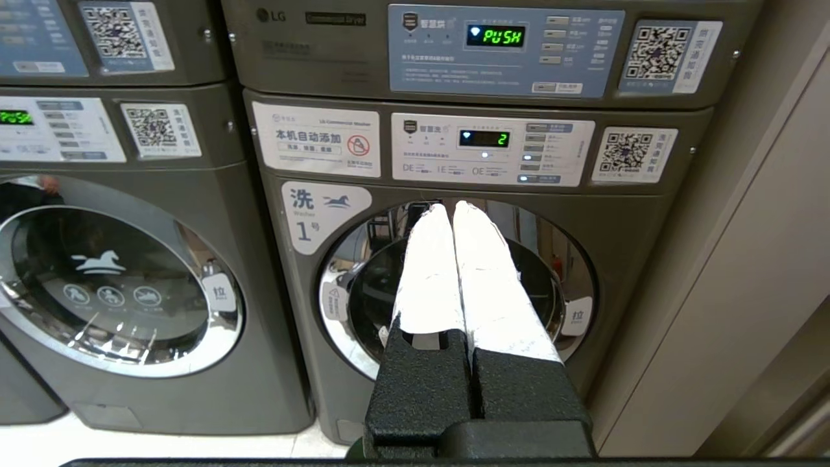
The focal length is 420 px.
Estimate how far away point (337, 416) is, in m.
1.10
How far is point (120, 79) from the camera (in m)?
0.60
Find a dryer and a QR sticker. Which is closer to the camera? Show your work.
Dryer: at (145, 322), depth ≈ 92.5 cm
QR sticker: at (635, 150), depth ≈ 60.6 cm
Comparison: 60.6 < 92.5
Closer: QR sticker
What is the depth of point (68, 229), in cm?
78.3
